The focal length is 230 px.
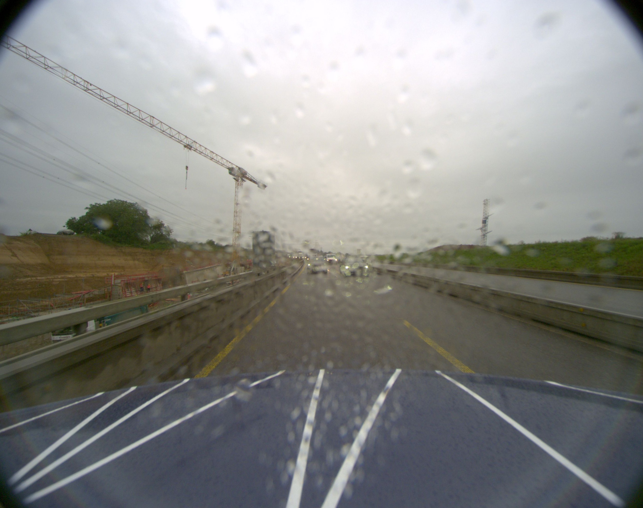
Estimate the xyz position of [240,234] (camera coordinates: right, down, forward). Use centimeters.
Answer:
(-2577, -700, 7062)

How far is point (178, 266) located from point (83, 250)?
23.6m

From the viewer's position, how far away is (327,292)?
1002 centimetres

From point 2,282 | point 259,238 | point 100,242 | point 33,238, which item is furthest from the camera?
point 100,242

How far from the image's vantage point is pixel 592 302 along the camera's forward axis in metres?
7.08

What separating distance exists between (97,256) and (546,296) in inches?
3345

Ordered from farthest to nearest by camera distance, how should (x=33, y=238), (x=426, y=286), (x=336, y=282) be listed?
(x=33, y=238) > (x=336, y=282) > (x=426, y=286)

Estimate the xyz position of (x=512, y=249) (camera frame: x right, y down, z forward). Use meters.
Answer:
(20.99, -0.76, 24.94)

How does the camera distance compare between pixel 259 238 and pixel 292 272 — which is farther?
pixel 292 272

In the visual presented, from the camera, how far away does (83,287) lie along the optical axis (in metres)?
45.7

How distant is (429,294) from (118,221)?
9301 centimetres

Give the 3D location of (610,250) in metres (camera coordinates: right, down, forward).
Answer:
(20.57, -0.46, 16.16)

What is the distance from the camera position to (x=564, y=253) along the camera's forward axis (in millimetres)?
18980

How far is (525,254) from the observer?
22.3 metres

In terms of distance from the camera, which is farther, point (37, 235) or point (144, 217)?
point (144, 217)

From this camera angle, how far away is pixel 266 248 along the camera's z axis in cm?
1267

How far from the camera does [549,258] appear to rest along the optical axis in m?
19.7

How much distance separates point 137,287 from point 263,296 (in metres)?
49.9

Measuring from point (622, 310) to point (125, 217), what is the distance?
3642 inches

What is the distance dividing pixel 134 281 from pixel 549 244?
61.1 metres

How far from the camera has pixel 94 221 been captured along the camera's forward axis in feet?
240

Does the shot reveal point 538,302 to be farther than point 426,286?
No

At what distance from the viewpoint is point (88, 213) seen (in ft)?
245
